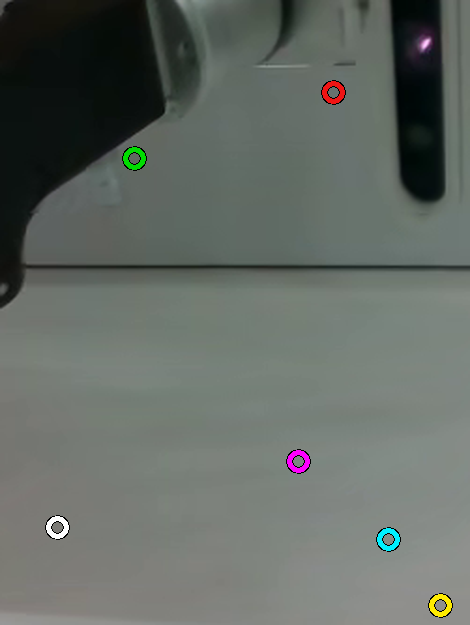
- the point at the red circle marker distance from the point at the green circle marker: 1.3 ft.
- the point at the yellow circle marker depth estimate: 3.6 ft.
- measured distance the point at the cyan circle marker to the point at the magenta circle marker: 0.6 ft.
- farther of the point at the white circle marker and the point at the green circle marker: The point at the green circle marker.
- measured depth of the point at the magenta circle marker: 4.5 ft.
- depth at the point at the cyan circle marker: 4.0 ft.
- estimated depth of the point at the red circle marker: 6.8 ft.
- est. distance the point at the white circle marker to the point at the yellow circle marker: 1.4 ft.
